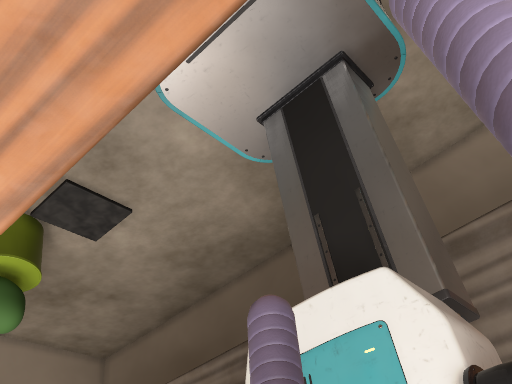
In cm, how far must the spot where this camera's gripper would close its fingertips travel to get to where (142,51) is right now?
31.6

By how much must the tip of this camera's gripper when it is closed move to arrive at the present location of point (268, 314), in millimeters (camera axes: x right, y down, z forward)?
(15, 52, 25)

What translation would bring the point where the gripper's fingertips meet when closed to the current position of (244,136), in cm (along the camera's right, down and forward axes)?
(-1.9, -13.2, 111.7)

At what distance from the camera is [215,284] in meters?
2.303

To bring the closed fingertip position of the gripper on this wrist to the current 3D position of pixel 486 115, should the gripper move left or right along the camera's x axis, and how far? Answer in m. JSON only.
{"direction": "right", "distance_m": 0.043}

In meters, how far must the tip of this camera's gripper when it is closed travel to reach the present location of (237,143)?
1.138

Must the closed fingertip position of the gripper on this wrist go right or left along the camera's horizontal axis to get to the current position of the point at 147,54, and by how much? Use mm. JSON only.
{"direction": "left", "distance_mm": 84}

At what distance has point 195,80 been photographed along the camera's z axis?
3.627ft

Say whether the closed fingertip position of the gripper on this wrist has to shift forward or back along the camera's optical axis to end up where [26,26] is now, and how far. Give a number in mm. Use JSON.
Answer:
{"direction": "forward", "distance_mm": 251}

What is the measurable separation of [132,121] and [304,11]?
0.696 m

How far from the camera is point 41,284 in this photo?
208.9 cm

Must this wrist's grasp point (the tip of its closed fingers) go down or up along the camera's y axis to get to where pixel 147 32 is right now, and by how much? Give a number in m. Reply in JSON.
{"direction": "up", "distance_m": 0.123}

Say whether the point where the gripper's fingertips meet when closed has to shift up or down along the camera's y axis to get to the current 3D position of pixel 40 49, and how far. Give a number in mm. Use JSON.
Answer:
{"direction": "up", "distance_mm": 108}

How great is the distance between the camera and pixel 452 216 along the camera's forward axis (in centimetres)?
168.1

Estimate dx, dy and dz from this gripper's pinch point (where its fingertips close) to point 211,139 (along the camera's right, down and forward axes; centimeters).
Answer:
(-13.5, -16.1, 146.1)

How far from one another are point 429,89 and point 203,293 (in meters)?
1.387

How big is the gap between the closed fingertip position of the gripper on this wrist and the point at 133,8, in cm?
30.0

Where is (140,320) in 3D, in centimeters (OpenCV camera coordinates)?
(-58.1, 64.6, 246.1)

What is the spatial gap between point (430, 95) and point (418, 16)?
162.4 centimetres

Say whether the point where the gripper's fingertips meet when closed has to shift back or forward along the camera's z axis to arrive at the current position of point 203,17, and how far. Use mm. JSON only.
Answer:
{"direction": "forward", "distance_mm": 268}
